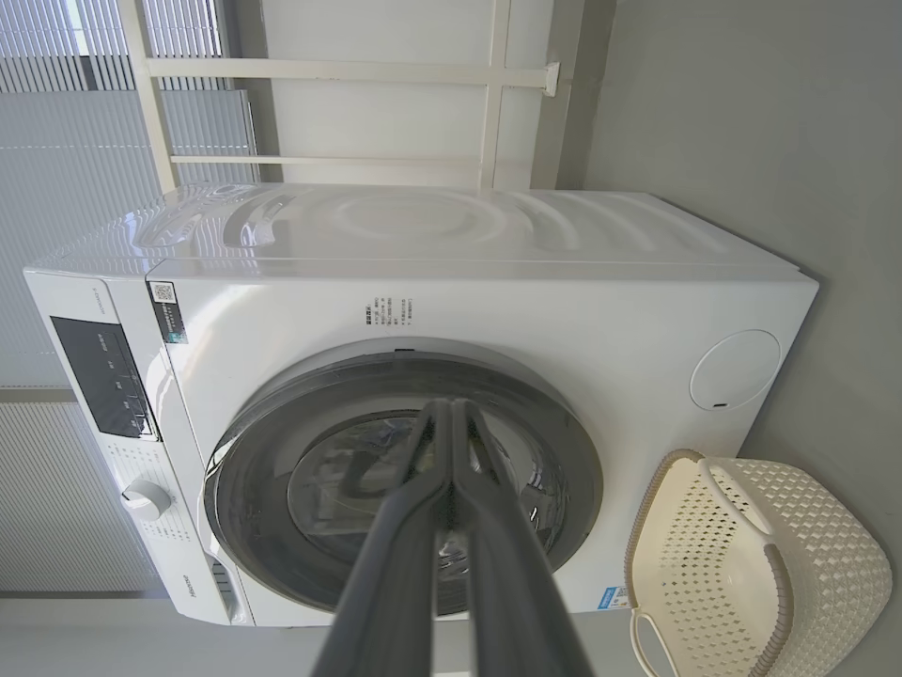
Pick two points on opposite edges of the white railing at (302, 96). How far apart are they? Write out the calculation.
Real span ≈ 82.8 cm
Edge pixels: (139, 96), (501, 96)
Span in pixels = 501 - 139 = 362 px
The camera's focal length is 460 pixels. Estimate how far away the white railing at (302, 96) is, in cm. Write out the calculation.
Distance from the camera = focal length * real span / span in pixels = 460 * 82.8 / 362 = 105.2 cm
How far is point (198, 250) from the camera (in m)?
0.467
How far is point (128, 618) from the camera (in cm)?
198.5
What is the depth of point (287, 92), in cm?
113.7
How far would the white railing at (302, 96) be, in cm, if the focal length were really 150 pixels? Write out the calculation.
Distance from the camera = focal length * real span / span in pixels = 150 * 82.8 / 362 = 34.3 cm
